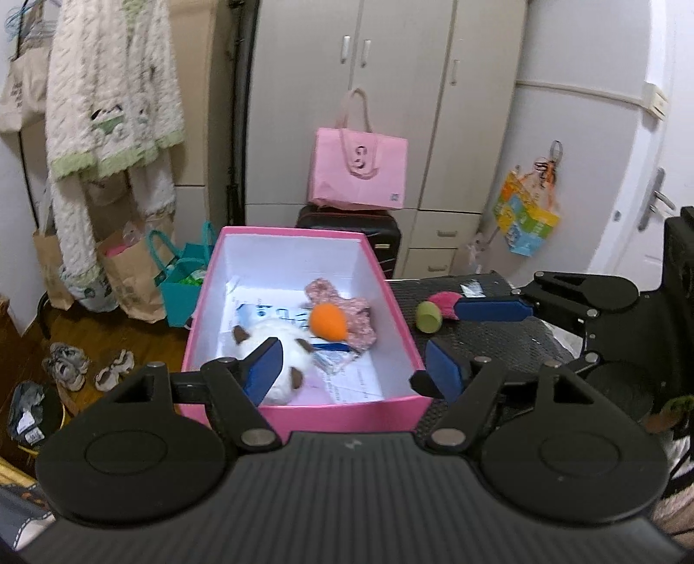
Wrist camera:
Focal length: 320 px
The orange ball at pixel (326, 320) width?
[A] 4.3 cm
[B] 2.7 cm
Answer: [A] 4.3 cm
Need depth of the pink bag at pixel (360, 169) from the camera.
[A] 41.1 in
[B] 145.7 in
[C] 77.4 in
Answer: [A] 41.1 in
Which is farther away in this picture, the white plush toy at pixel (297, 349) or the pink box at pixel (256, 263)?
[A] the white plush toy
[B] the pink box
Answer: [B] the pink box
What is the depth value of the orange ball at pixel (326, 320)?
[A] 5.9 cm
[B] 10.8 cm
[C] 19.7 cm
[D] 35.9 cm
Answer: [D] 35.9 cm
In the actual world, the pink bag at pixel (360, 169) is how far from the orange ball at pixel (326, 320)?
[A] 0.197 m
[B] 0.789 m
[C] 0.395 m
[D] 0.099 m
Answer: [B] 0.789 m
